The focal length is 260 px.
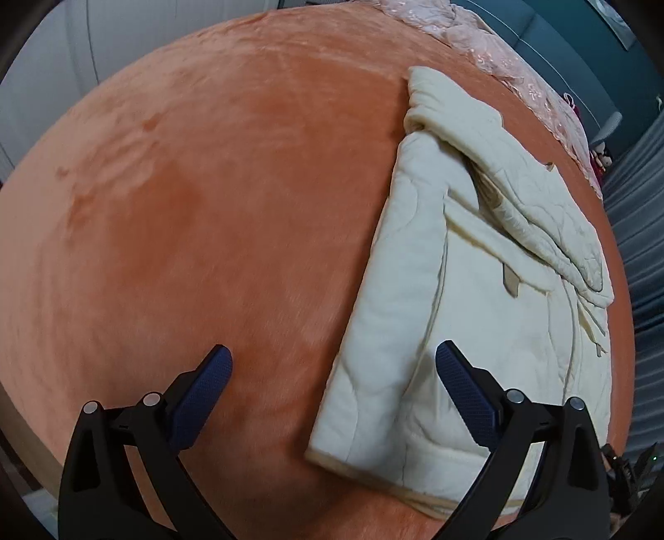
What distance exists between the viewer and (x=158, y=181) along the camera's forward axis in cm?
13.2

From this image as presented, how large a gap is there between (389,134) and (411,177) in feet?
0.293

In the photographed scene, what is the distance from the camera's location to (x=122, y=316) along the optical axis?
99 millimetres

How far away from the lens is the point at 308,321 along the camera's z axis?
0.134 metres

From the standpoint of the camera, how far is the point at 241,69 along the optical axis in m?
0.205

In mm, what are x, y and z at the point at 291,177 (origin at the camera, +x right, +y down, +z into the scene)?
(-28, -63, 166)

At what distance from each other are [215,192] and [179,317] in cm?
7.9

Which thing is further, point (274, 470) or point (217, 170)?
point (217, 170)

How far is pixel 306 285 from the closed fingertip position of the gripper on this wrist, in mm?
31

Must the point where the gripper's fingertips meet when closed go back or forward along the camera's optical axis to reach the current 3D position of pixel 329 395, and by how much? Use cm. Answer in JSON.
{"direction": "back", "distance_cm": 2.1}

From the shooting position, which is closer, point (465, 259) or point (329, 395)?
point (329, 395)

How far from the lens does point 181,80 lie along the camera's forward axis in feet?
0.573

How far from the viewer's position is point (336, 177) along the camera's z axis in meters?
0.180

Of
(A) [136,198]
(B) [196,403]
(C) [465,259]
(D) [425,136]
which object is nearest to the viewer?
(B) [196,403]

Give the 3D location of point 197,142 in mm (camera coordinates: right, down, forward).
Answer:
(-99, -94, 152)

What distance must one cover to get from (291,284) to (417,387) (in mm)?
87

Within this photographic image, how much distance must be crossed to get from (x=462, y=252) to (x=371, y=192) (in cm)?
8.1

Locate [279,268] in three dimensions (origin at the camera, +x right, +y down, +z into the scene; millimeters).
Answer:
(-29, -1, 139)

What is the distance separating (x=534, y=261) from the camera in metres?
0.188

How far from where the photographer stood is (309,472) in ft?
0.329

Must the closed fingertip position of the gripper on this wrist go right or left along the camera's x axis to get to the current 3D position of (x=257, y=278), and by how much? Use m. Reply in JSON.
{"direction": "left", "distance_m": 0.040}

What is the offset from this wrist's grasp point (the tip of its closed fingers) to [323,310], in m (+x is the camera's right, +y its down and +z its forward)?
(-0.004, -0.013, 0.009)

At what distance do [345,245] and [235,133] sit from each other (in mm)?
122

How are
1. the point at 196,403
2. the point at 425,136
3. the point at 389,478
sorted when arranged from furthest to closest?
1. the point at 425,136
2. the point at 389,478
3. the point at 196,403

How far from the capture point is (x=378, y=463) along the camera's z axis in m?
0.097

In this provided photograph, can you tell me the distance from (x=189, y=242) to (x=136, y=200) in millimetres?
53
